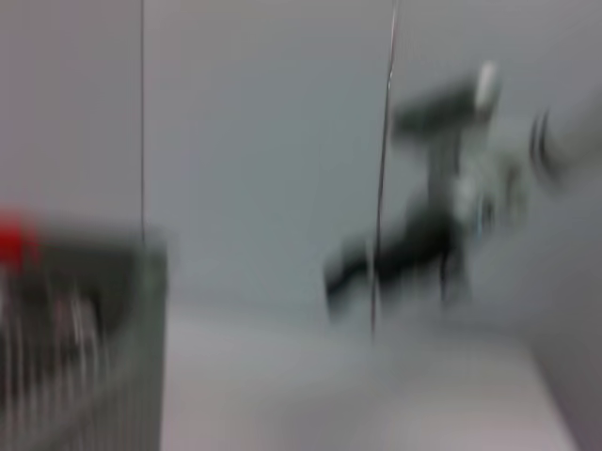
Prompt: I need the actual distance from pixel (185, 223) to pixel (332, 257), not the on-screen one.
Response: About 247 mm.

Prompt: hey which is further back, pixel (332, 257) or pixel (223, 329)
Response: Pixel (332, 257).

Prompt: Pixel (185, 223) vs pixel (214, 435), which is nearer the lens?
Response: Pixel (214, 435).

Prompt: how far away is pixel (179, 357) from the camera in this shot
Response: About 669 mm.

Prompt: How far off is pixel (213, 121) from whoever took this picture?
Response: About 900 mm.

Prompt: How far away does pixel (227, 147) sit from the point where this was shot?
Response: About 902 mm.

